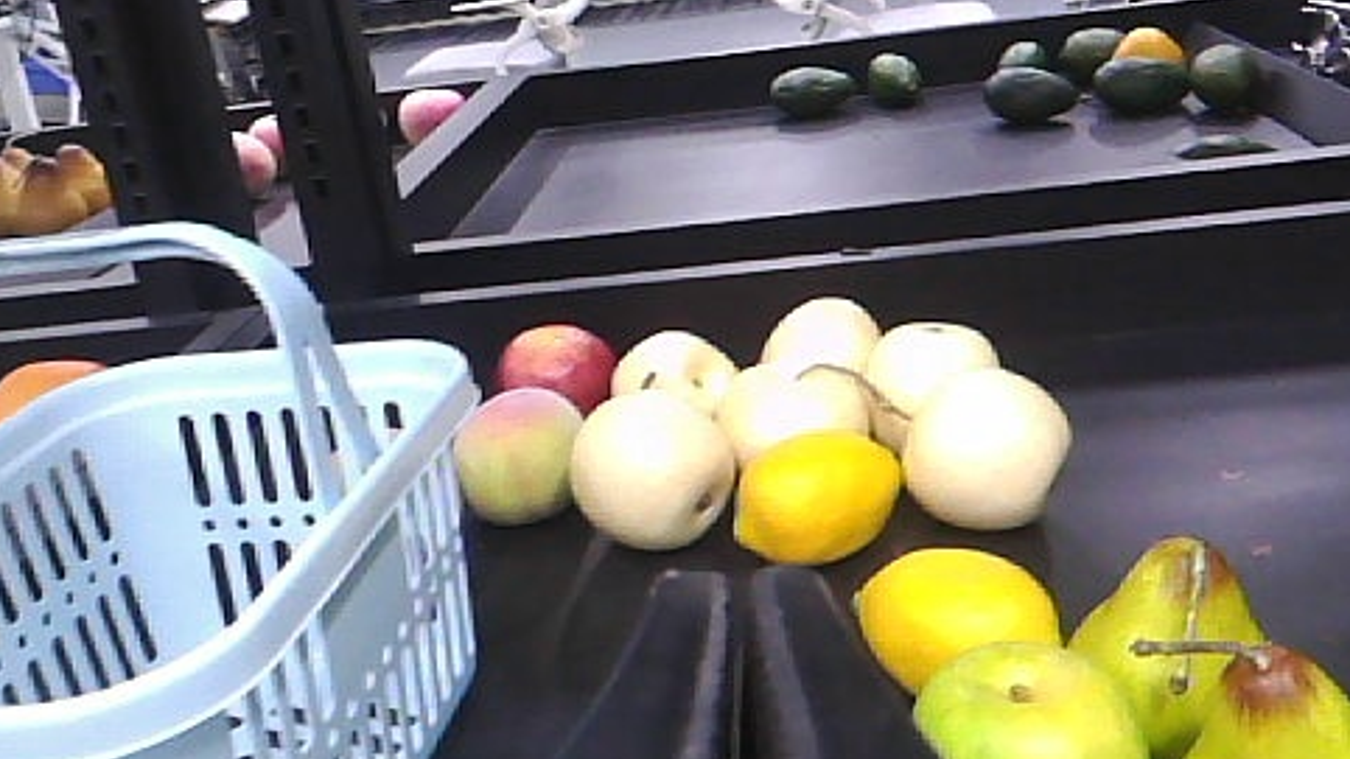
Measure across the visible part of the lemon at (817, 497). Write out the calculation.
Physical size ~ 7.9 cm
Endpoints: (738, 497), (894, 497)
Size in pixels = 894 - 738 = 156 px
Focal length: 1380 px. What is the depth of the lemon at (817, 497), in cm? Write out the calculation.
Distance = focal length * physical size / size in pixels = 1380 * 7.9 / 156 = 69.9 cm
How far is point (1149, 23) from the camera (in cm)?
164.9
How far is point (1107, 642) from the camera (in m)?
0.513
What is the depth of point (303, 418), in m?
0.458
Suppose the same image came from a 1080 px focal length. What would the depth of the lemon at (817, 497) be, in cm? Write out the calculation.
Distance = focal length * physical size / size in pixels = 1080 * 7.9 / 156 = 54.7 cm
